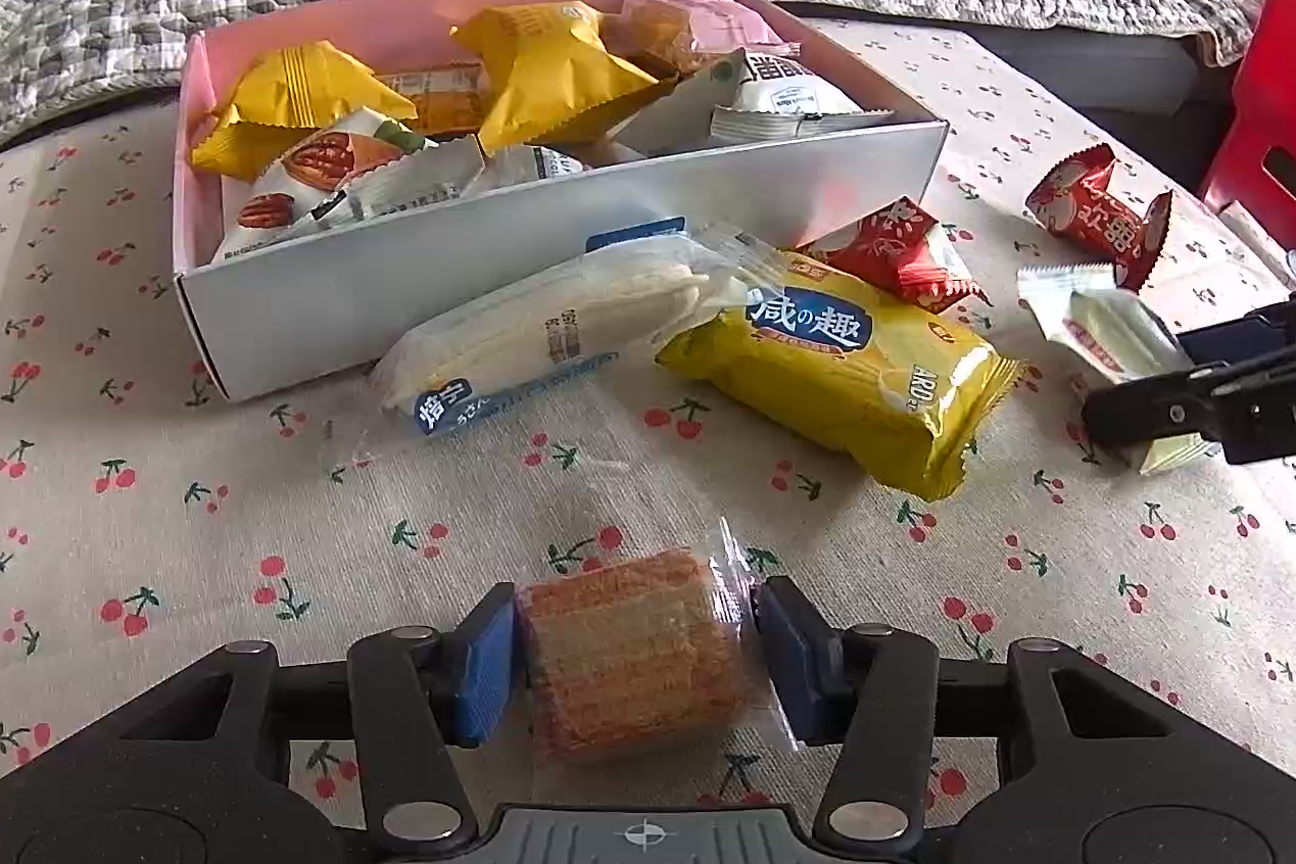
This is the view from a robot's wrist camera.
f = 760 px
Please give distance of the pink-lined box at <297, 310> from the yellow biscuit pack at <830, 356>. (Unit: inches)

5.5 inches

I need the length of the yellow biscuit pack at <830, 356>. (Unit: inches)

2.7 inches

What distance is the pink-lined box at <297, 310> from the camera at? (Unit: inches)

7.2 inches

